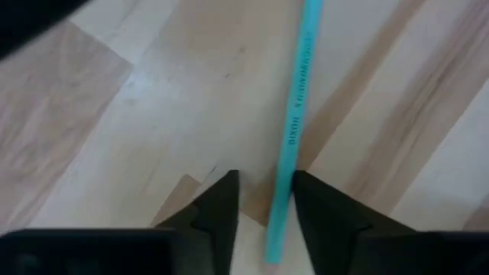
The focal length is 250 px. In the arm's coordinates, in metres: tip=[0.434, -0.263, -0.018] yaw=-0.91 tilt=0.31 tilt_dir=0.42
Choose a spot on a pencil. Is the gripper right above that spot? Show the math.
Pencil: at (294, 131)
Going straight down, the gripper lands at: (269, 183)
Gap right in the image ≈ 0.007 m
Gap up in the image ≈ 0.024 m
Image right, in the arm's axes = (cos(yaw), sin(yaw)) = (cos(-0.91), sin(-0.91)) = (0.614, -0.790)
Image up, in the arm's axes = (-sin(yaw), cos(yaw)) = (0.790, 0.614)
Move = gap right · image right + gap up · image up = 0.007 · (0.614, -0.790) + 0.024 · (0.790, 0.614) = (0.023, 0.009) m
Target = tip + move = (0.434, -0.263) + (0.023, 0.009) = (0.457, -0.254) m
Length of the move = √(0.023² + 0.009²) = 0.025 m
Lined up (within 0.02 m)? 0.025 ≥ 0.02, so no
